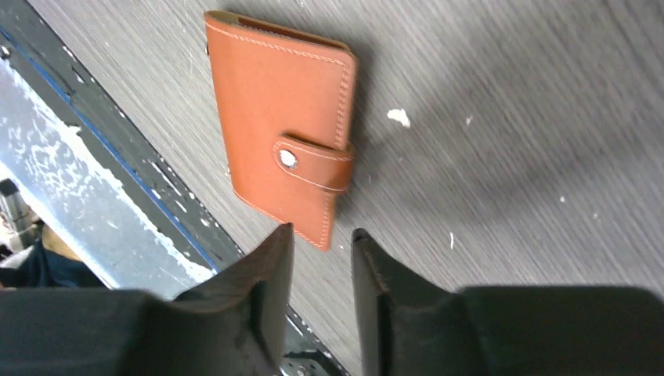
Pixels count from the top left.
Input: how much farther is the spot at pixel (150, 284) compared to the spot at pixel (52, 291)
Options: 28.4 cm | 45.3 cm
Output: 45.3 cm
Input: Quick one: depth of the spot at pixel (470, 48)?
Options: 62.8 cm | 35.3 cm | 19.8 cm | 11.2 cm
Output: 11.2 cm
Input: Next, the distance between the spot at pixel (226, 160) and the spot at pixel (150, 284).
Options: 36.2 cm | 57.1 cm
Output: 36.2 cm
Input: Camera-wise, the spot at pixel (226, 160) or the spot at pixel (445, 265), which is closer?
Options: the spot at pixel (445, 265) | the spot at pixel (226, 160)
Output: the spot at pixel (445, 265)
